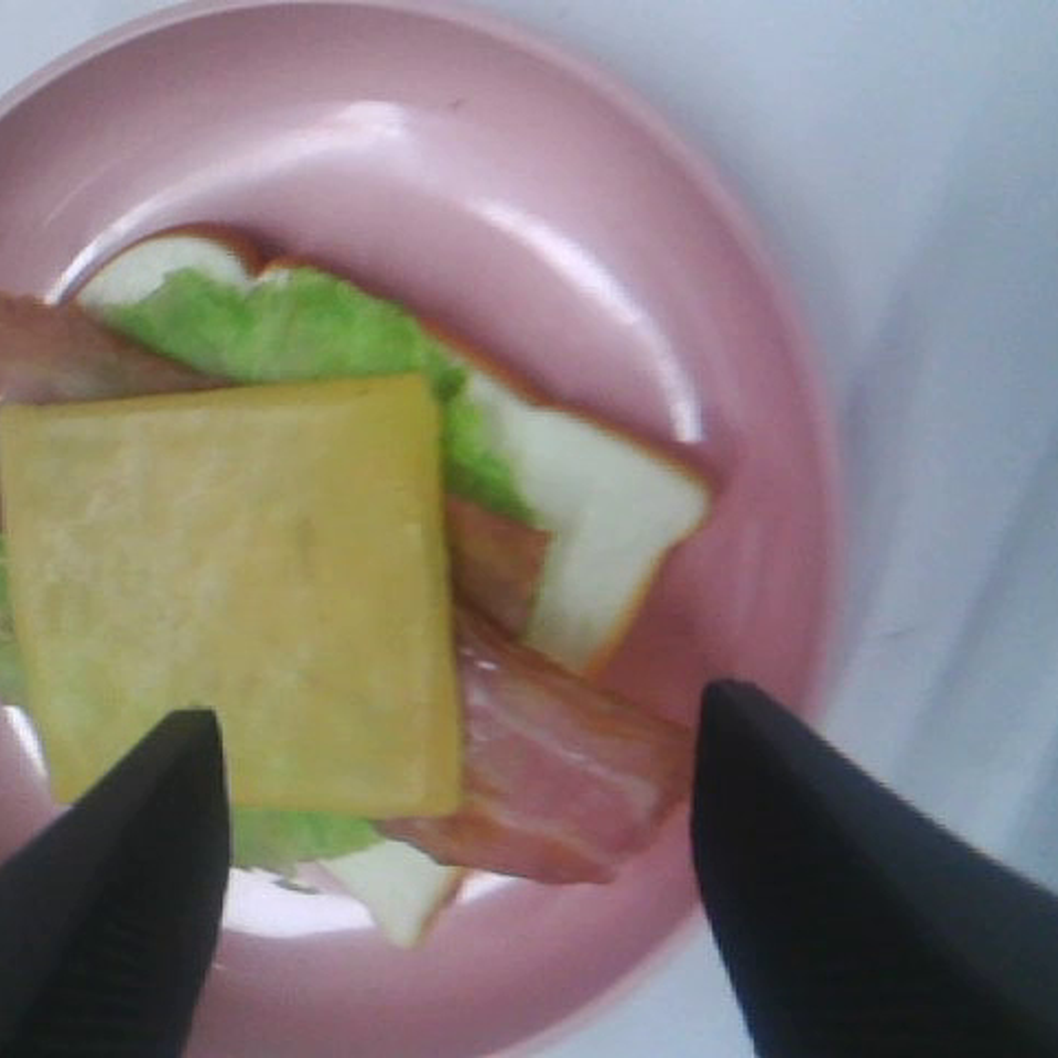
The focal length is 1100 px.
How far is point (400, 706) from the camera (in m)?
0.196
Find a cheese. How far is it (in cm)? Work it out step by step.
Pixel: (225, 549)
Edges: (216, 391), (245, 802)
Apparent size = sqrt((245 - 216)^2 + (802 - 391)^2) = 412 px
Physical size: about 7.8 cm
Depth = focal length * physical size / apparent size = 1100 * 7.8 / 412 = 20.8 cm
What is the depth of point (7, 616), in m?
0.224
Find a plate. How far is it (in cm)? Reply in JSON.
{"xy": [422, 148], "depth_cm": 21.9}
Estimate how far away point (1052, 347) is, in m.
0.211
